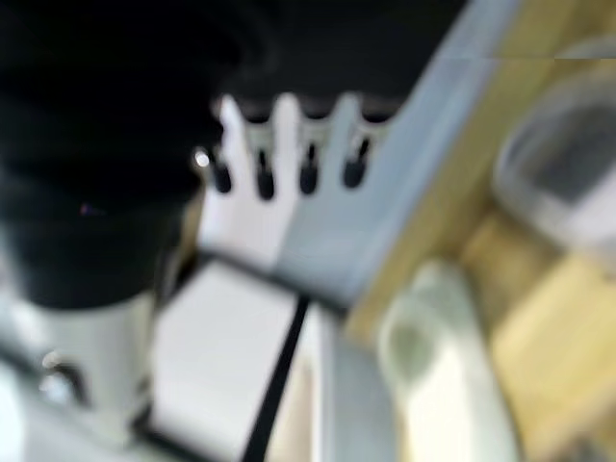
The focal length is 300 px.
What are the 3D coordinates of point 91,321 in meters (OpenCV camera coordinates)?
(-0.058, 0.022, 0.087)

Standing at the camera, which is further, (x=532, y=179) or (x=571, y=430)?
(x=532, y=179)

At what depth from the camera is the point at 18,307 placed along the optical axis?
80mm

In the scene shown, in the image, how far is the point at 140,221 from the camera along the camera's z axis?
8.3 cm

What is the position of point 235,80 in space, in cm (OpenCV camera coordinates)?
(-1.3, -3.8, 6.9)

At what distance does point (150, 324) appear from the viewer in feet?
0.422

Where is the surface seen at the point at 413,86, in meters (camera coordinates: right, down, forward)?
(0.033, -0.044, 0.084)

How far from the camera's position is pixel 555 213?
10.77 inches

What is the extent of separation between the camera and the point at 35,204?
0.062m

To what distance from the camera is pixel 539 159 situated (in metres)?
0.295

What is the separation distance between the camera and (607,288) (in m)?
0.215

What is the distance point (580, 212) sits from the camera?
25.4 cm

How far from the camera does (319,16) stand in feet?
0.199

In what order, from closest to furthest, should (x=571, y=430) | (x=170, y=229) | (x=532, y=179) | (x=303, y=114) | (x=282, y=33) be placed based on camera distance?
(x=282, y=33)
(x=170, y=229)
(x=303, y=114)
(x=571, y=430)
(x=532, y=179)

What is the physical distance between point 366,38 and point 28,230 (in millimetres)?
84

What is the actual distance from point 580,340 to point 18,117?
0.322 meters

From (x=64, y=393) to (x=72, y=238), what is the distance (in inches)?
3.61

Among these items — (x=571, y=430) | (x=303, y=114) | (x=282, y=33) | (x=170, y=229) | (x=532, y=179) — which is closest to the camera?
(x=282, y=33)

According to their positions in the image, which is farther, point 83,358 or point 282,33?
point 83,358

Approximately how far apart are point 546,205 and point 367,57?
0.999 ft

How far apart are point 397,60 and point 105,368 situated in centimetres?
15.0

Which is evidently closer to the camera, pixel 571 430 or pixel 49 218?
pixel 49 218
